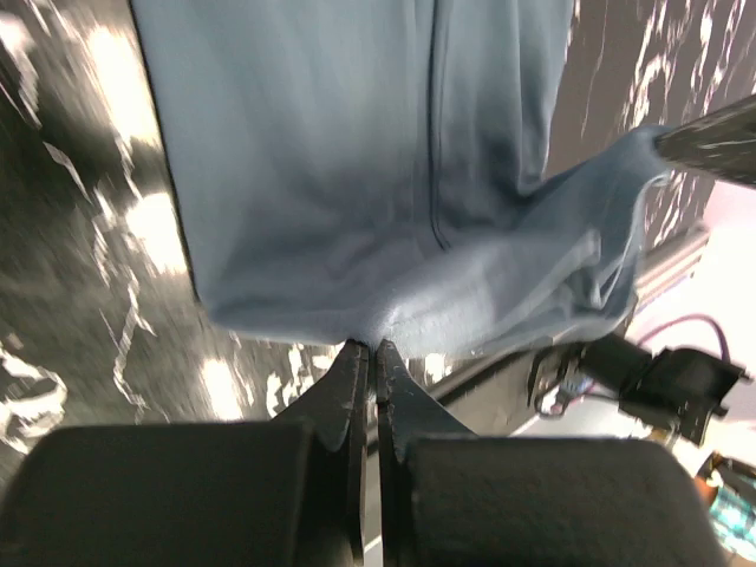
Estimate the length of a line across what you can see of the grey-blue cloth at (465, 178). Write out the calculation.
Real size ~ 22.6 cm
Opposite edges: (174, 178), (662, 178)
Apparent size = 662 - 174 = 488 px
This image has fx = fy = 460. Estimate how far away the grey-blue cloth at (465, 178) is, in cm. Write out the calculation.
Depth = focal length * real size / apparent size = 460 * 22.6 / 488 = 21.3 cm
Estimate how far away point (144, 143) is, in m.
0.17
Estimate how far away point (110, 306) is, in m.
0.19
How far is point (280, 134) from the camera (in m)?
0.20
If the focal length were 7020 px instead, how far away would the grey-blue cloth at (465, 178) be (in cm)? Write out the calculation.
Depth = focal length * real size / apparent size = 7020 * 22.6 / 488 = 325.1 cm
